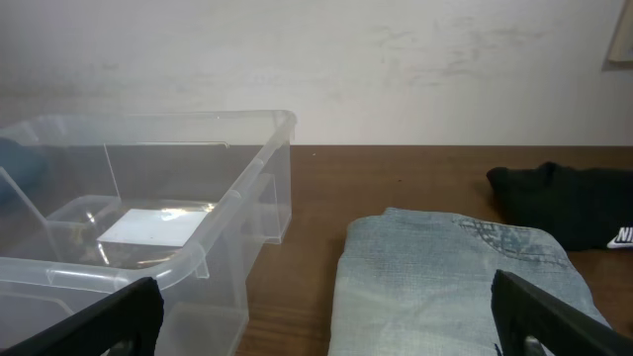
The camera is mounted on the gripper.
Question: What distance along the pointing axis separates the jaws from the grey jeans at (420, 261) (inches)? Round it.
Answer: About 6 inches

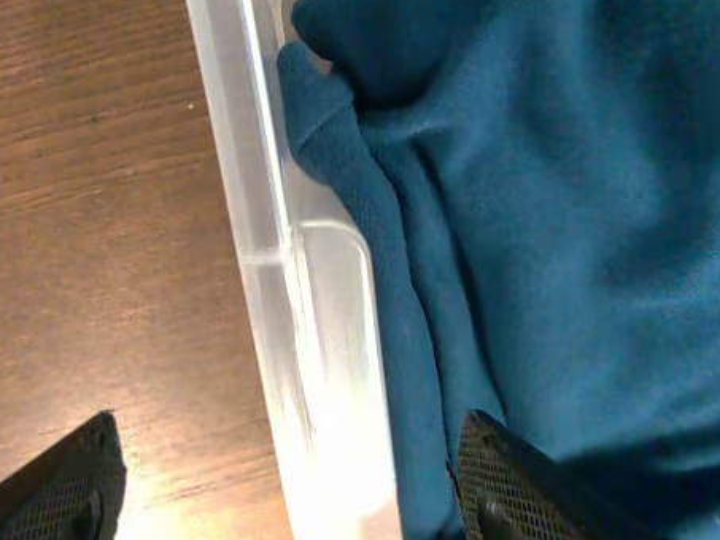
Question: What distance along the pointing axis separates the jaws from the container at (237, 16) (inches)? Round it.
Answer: About 6 inches

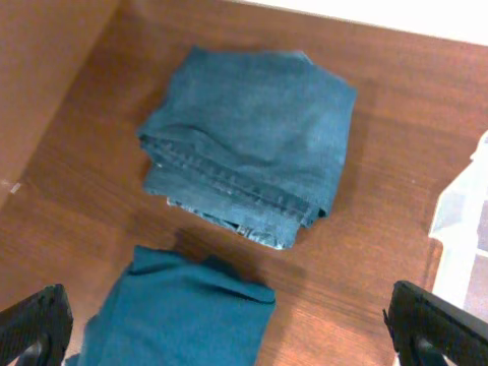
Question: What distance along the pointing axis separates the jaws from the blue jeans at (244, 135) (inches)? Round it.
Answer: About 13 inches

